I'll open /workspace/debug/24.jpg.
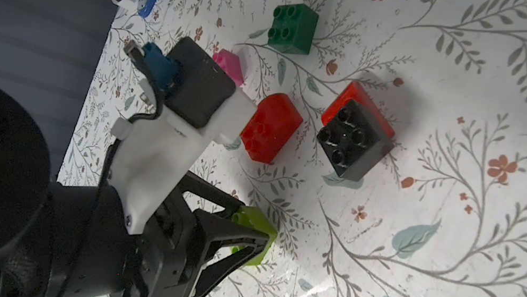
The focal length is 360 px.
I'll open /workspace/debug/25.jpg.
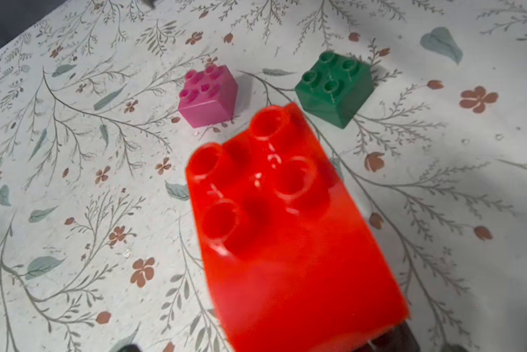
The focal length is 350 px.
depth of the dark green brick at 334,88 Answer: 18.7 centimeters.
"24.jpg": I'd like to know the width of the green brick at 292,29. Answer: 3.5 centimeters.
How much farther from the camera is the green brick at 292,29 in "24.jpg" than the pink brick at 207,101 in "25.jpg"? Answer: 5.5 centimeters.
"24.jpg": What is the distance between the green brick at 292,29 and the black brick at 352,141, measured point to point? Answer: 12.1 centimeters.
